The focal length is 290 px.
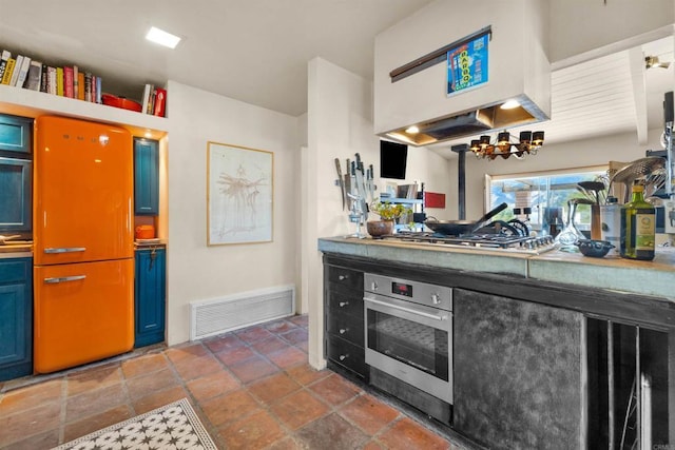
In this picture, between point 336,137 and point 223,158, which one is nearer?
point 336,137

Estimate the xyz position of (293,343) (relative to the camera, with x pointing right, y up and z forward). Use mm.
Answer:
(-432, -1166, 2842)

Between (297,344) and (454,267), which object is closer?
(454,267)

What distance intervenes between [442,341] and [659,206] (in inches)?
55.5

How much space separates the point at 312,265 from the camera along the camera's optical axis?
2.36 m

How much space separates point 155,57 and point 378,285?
8.34ft

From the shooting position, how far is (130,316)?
2.60 m

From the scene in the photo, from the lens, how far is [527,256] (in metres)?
1.25

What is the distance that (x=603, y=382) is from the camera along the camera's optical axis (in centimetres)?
120

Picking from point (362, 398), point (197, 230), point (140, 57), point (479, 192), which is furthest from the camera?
point (479, 192)

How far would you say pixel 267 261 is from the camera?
138 inches

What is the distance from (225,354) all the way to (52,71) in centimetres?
272

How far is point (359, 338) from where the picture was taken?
2.03 metres

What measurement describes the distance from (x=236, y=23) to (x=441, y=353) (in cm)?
245

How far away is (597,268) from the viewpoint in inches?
42.8

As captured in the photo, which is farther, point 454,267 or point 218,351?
point 218,351

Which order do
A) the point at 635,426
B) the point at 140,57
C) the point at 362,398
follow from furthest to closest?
1. the point at 140,57
2. the point at 362,398
3. the point at 635,426

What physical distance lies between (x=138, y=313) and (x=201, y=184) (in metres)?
1.36

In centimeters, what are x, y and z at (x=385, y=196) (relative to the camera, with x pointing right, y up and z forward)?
(47, 28, 283)

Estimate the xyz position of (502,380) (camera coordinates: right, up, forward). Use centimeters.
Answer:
(76, -72, 132)

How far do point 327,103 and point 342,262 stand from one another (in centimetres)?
130

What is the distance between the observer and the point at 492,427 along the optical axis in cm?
135

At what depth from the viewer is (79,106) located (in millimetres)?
2355
